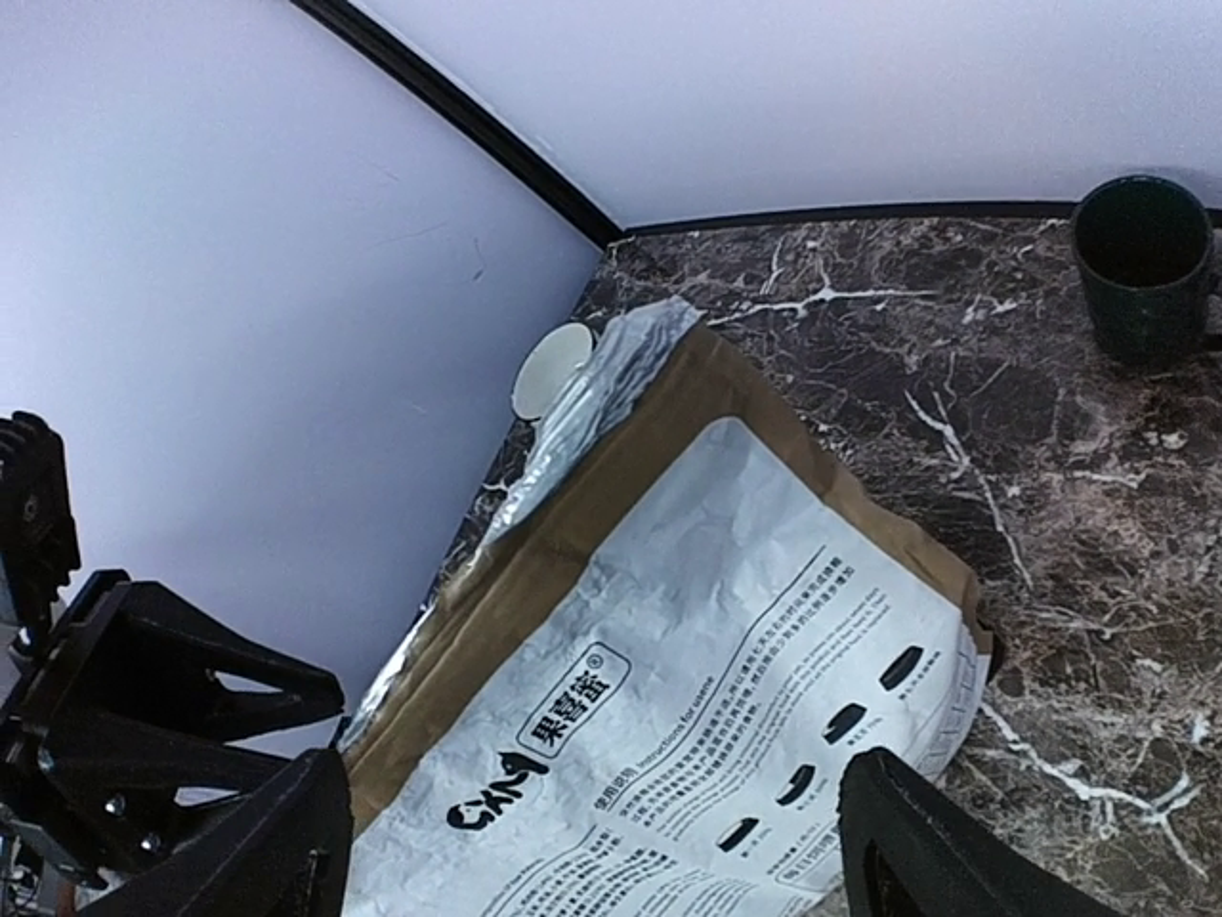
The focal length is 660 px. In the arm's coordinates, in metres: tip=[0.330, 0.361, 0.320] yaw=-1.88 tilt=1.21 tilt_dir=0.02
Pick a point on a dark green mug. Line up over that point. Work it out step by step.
Dark green mug: at (1142, 234)
Spot straight below the gripper: (973, 809)
Gap right in the picture ≈ 0.224 m
Gap up in the picture ≈ 0.267 m
Picture right, in the arm's axes = (cos(yaw), sin(yaw)) = (cos(-1.88), sin(-1.88)) = (-0.304, -0.953)
Picture up, in the arm's axes = (-sin(yaw), cos(yaw)) = (0.953, -0.304)
Move = gap right · picture right + gap up · picture up = 0.224 · (-0.304, -0.953) + 0.267 · (0.953, -0.304) = (0.186, -0.295) m
Target = tip + move = (0.330, 0.361) + (0.186, -0.295) = (0.516, 0.066) m
Distance to move = √(0.186² + (-0.295)²) = 0.349 m
Lined up before moving (within 0.02 m)? 0.349 ≥ 0.02, so no
